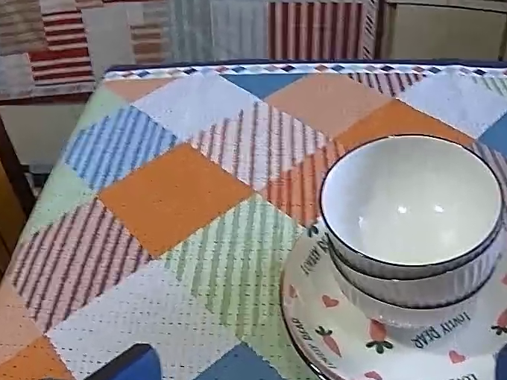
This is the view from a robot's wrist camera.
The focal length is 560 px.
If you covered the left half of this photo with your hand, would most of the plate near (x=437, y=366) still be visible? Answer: yes
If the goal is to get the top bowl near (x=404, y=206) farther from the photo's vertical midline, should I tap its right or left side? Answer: left
